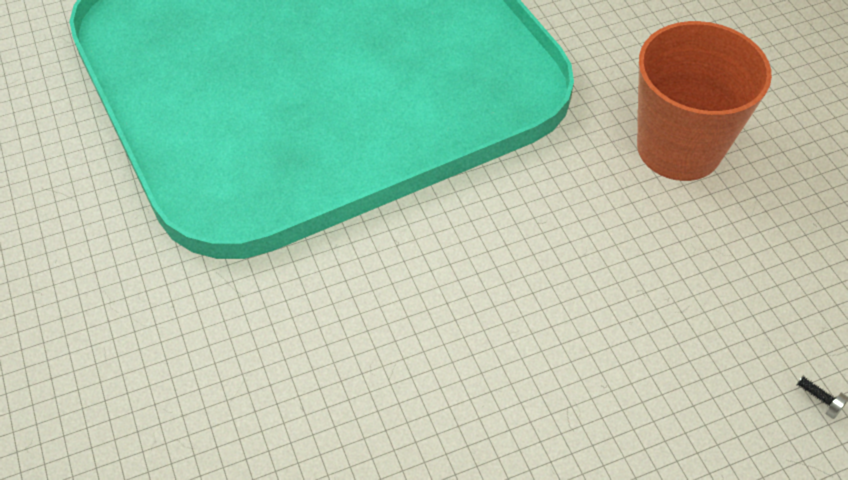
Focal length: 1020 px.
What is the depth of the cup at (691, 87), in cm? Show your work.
Actual size ≈ 10.1 cm
Edge pixels: (643, 161), (731, 28)
Size in the image = √((731 − 643)² + (161 − 28)²) = 159 px
Distance = focal length × actual size / size in the image = 1020 × 10.1 / 159 = 64.8 cm
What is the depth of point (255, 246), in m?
0.632
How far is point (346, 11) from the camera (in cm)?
76.7
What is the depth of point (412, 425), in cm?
57.3
